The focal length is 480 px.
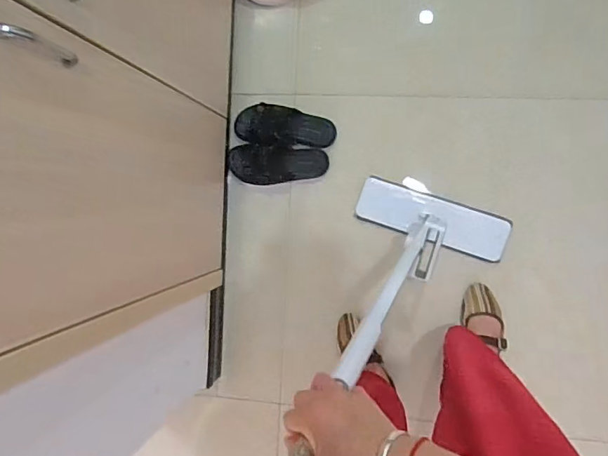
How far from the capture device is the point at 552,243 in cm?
111.5

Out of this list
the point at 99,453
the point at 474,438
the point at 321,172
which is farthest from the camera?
the point at 321,172

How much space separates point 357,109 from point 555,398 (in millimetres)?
806

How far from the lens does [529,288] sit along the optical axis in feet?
3.658

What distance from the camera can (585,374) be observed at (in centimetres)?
110.0

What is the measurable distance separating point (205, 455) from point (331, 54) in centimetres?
109.5

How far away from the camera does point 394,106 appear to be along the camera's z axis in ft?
3.700

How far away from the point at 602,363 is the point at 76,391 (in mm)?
1094

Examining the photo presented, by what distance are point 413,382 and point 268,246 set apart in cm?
48.1

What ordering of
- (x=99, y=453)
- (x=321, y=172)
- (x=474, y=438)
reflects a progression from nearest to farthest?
(x=474, y=438) → (x=99, y=453) → (x=321, y=172)

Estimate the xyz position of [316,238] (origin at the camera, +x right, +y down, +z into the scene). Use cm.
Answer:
(3.2, 2.5, 120.1)

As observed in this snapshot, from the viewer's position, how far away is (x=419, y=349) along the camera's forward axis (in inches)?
45.56

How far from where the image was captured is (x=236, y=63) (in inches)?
47.86

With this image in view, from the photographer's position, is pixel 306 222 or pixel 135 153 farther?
pixel 306 222

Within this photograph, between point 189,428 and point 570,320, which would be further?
point 189,428

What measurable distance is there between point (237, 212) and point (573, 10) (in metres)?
0.936

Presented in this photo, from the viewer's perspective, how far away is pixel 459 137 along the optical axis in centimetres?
111.1

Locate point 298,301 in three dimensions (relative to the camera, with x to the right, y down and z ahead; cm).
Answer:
(-1.3, 18.5, 121.3)

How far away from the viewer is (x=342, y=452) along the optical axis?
41.1 cm

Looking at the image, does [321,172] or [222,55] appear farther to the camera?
[321,172]

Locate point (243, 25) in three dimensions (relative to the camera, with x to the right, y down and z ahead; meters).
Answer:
(-0.151, -0.503, 1.196)

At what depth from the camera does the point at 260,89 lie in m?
1.235

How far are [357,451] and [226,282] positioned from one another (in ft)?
2.971
